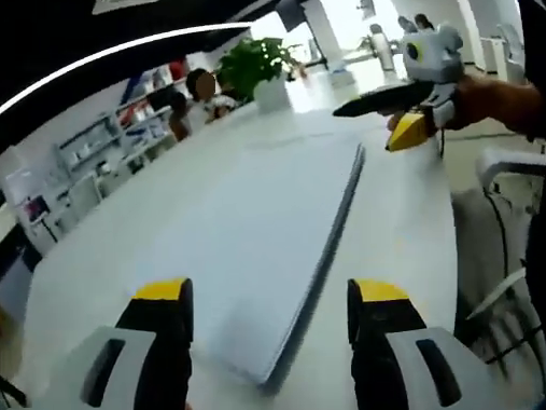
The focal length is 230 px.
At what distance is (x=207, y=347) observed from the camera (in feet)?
0.428

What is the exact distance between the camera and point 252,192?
0.294 metres

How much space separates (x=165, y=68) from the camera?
4480 mm

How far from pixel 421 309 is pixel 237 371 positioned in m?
0.118

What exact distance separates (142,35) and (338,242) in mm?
4697

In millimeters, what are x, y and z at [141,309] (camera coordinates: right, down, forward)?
(-55, 45, 78)

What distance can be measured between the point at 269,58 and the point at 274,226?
779mm

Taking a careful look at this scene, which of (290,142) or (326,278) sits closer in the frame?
(326,278)

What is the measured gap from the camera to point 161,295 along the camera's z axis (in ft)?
0.296

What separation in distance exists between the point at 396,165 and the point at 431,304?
0.179 metres

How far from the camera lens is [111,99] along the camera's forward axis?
3.893m

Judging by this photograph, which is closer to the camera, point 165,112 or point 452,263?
point 452,263

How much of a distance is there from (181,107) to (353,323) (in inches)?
93.32

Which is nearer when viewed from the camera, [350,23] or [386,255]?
[386,255]

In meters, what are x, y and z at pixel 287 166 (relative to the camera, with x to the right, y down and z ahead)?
(0.020, -0.054, 0.318)

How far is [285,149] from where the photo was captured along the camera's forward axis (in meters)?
0.379

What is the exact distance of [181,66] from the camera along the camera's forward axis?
188.26 inches

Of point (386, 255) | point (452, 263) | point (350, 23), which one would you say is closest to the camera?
point (452, 263)

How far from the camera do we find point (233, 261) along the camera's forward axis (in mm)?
197

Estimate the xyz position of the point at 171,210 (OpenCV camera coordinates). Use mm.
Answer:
(-186, 13, 391)

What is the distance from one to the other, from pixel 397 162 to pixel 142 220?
0.463 meters

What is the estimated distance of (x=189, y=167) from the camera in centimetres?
60.9

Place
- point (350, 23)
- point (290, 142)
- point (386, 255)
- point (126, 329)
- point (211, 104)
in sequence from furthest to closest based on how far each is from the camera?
1. point (350, 23)
2. point (211, 104)
3. point (290, 142)
4. point (386, 255)
5. point (126, 329)
